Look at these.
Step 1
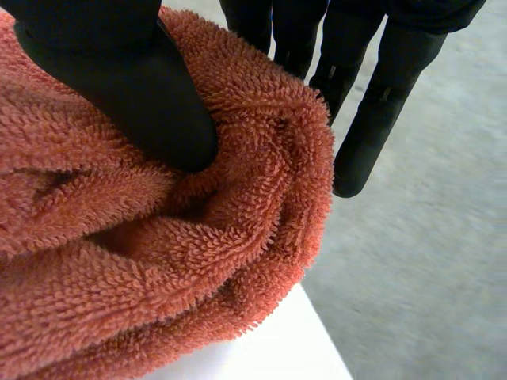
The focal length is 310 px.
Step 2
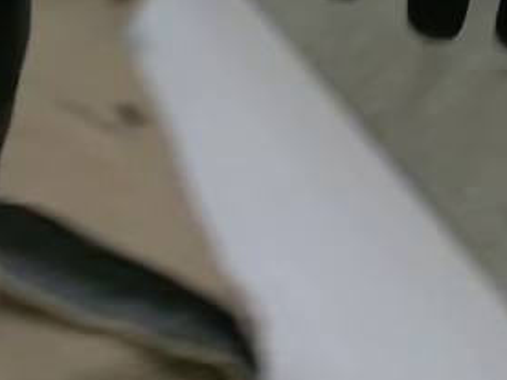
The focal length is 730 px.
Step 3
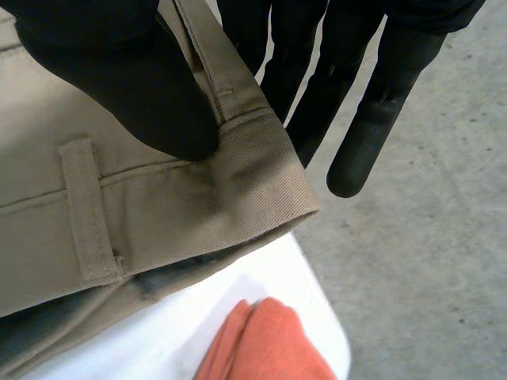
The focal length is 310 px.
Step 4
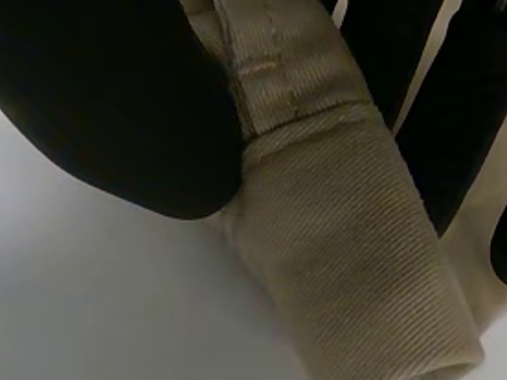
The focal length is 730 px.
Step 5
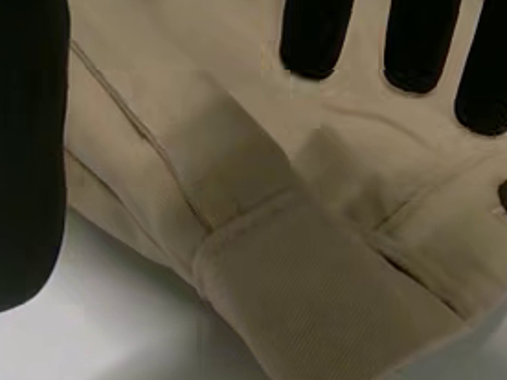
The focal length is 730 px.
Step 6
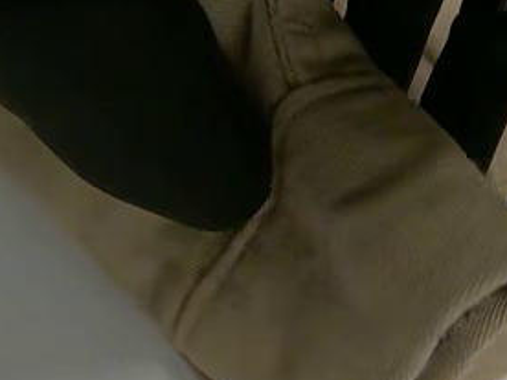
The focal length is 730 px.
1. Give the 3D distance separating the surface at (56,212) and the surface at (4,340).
0.025m
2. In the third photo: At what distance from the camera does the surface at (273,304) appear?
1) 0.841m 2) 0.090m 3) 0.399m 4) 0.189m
3
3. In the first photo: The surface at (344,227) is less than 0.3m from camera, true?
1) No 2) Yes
1
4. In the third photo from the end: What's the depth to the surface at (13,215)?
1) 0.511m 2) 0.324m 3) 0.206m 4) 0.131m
4
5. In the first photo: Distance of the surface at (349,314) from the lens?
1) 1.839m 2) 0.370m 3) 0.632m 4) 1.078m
3
